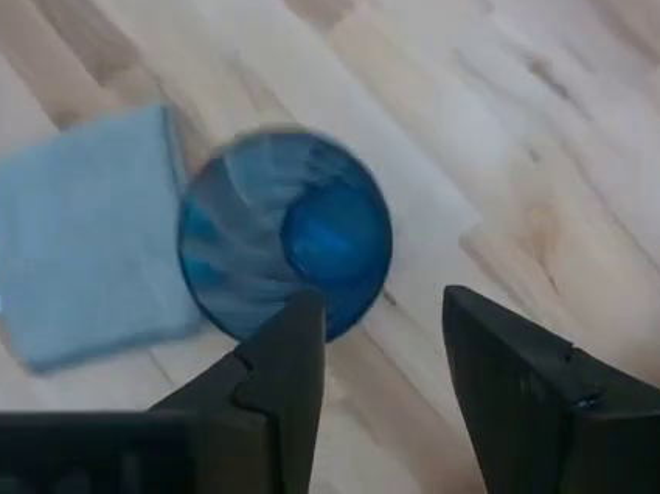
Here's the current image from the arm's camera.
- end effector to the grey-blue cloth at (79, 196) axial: 21.9 cm
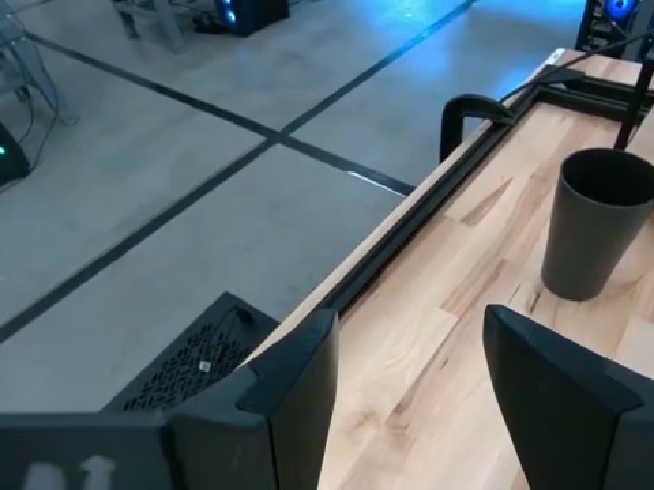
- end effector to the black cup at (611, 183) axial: 29.3 cm
